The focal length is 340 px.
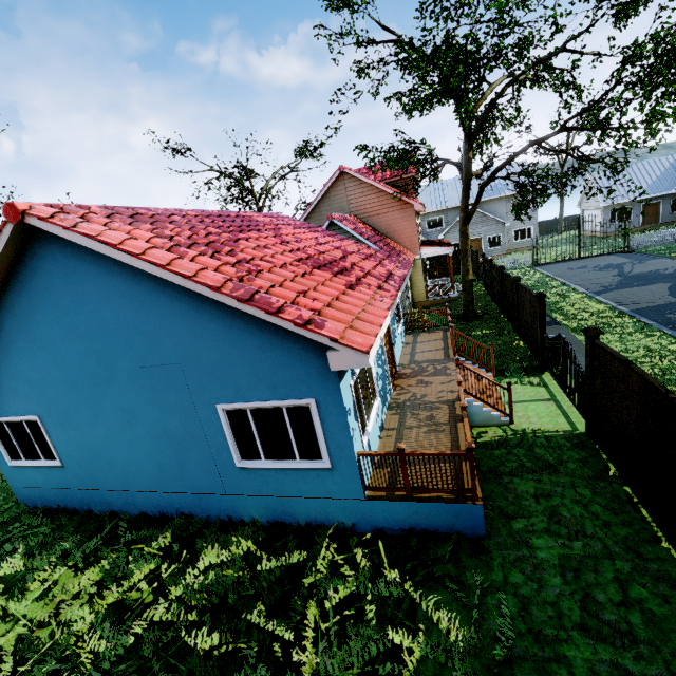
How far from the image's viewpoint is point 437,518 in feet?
19.4

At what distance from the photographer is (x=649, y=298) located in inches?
634

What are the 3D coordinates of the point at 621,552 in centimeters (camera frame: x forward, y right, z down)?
(519, 436, 330)

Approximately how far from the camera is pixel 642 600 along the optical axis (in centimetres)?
455

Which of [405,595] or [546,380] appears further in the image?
[546,380]

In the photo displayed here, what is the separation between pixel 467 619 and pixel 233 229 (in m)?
9.28

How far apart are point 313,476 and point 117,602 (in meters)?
4.29

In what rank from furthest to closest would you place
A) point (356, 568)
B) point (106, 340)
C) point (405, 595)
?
1. point (106, 340)
2. point (356, 568)
3. point (405, 595)

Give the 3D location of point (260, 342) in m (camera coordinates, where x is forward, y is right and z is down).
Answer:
(5.69, -1.31, 0.08)

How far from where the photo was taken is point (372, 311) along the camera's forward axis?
655 centimetres

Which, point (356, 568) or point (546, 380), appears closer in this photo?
point (356, 568)

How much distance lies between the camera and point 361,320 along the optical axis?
19.8ft

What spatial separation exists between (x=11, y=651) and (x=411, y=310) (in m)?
19.8

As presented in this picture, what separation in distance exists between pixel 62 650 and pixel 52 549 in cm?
262

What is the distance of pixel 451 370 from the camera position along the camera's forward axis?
34.8ft

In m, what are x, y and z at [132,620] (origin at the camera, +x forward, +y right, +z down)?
(5.91, -3.59, 4.94)

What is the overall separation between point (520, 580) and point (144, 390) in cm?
729

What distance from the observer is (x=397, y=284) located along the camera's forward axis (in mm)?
9406

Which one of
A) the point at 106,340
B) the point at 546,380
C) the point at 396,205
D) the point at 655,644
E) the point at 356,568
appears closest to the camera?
the point at 655,644

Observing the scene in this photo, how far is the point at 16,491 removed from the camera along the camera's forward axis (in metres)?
9.26

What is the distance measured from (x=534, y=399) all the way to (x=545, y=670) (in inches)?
265

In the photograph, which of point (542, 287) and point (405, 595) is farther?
point (542, 287)

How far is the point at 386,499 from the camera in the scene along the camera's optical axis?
6090 mm
